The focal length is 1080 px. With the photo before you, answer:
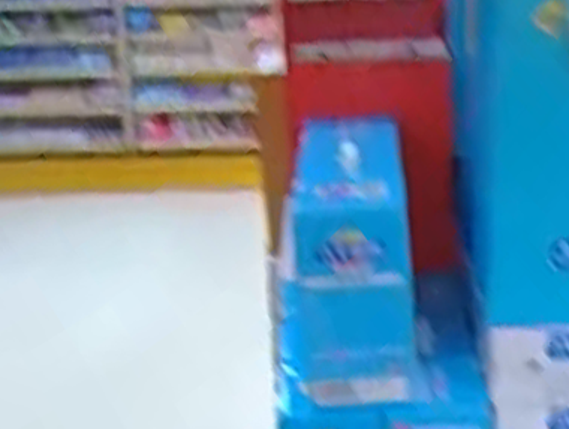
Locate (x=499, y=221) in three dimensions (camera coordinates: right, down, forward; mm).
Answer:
(244, 7, 1214)

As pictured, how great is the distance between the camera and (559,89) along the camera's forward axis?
1099mm

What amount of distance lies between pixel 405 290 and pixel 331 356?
4.56 inches

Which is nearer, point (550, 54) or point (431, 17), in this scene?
point (550, 54)

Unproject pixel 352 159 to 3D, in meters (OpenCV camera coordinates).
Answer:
(0.080, -0.063, 1.261)

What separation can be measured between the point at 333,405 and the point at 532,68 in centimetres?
42.7

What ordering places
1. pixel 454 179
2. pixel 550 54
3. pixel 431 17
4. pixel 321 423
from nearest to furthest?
pixel 550 54 → pixel 321 423 → pixel 454 179 → pixel 431 17

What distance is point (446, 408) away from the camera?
1209 mm

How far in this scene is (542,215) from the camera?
1.158 m

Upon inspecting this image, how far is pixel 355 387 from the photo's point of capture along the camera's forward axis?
119.3cm

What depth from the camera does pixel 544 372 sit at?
121.8cm

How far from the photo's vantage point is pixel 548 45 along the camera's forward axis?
3.559 feet

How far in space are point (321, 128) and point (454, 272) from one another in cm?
25.0

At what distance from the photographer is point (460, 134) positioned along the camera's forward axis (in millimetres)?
1351

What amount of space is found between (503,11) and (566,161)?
174mm

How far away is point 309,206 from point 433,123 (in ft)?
0.977

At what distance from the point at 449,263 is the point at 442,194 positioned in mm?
109

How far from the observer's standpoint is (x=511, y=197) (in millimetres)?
1189

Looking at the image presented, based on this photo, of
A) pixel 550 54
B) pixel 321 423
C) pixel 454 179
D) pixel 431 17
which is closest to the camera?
pixel 550 54

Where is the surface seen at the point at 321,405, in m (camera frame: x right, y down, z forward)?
(0.041, 0.214, 1.202)

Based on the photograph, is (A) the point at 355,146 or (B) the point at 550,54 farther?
(A) the point at 355,146

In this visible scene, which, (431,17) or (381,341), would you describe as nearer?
(381,341)

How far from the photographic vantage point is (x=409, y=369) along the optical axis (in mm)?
1192
